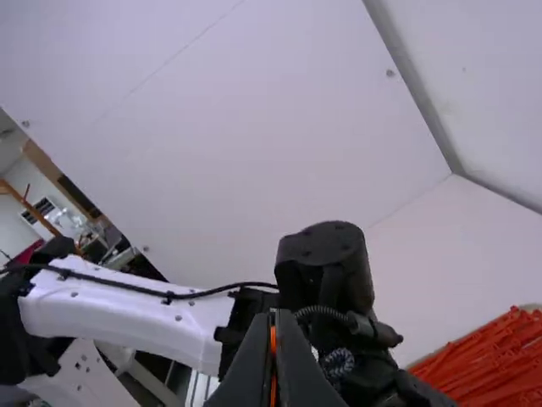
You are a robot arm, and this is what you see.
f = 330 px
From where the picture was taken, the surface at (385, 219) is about 34.1 inches away.
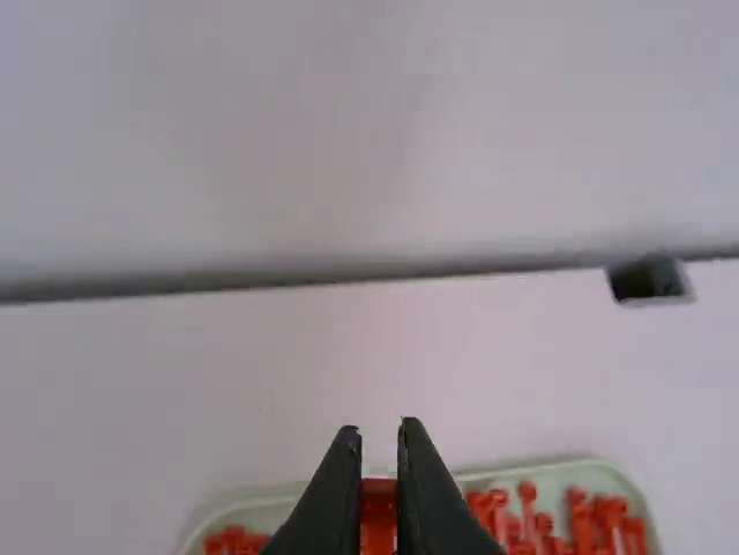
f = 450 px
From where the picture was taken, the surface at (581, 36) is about 6.6 inches away.
